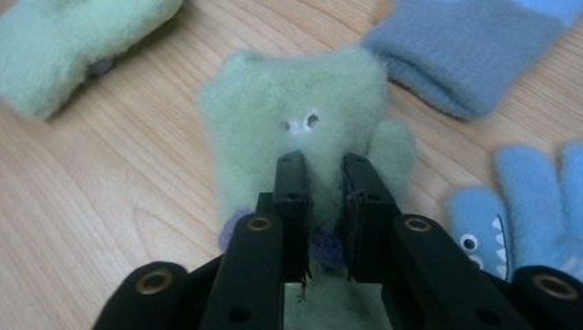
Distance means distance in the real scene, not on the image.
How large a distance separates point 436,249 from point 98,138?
0.456 ft

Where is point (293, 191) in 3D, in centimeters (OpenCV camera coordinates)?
(0.1, 0.7, 7.6)

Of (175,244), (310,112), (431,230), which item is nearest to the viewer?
(431,230)

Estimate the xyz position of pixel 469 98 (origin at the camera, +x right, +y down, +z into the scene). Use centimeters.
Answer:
(6.5, -2.5, 10.8)

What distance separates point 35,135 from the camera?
0.135m

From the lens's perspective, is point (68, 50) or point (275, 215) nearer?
point (275, 215)

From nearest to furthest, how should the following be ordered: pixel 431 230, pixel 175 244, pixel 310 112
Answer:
pixel 431 230 < pixel 310 112 < pixel 175 244

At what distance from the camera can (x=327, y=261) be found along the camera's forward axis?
8.7 cm

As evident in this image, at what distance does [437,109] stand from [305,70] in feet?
0.213

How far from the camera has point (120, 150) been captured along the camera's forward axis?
12.9cm

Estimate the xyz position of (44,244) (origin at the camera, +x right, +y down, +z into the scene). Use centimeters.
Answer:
(-9.7, 3.1, 11.7)

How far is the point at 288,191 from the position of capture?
0.076 m

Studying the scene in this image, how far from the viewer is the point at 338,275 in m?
0.088

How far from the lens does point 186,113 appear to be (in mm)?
133

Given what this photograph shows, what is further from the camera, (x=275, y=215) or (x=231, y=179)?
(x=231, y=179)

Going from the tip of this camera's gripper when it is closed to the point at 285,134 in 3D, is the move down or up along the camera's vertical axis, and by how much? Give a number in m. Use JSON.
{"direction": "up", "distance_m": 0.018}

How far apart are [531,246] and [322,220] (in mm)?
69

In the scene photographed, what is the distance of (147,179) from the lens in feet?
0.406

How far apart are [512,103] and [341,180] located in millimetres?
89

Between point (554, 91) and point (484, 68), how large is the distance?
1.61 inches

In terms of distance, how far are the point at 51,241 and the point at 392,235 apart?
129 mm

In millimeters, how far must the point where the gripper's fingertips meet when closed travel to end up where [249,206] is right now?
29

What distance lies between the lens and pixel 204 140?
12.8cm

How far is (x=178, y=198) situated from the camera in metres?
0.120

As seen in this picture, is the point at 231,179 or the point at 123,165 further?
the point at 123,165

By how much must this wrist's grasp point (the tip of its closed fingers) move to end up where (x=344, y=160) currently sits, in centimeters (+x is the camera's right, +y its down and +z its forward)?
(0.8, -1.0, -2.1)

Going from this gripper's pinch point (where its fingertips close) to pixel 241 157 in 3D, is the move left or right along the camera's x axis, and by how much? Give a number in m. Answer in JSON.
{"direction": "left", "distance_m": 0.024}
